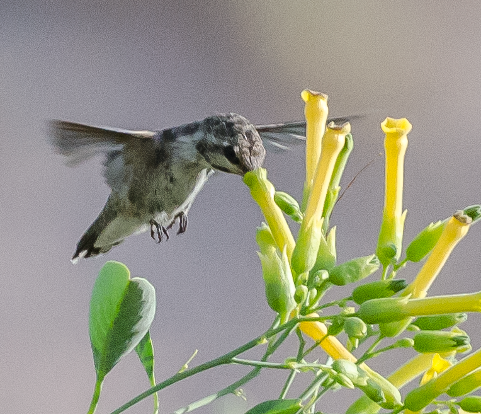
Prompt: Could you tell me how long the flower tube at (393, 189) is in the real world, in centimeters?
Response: around 4.1 cm

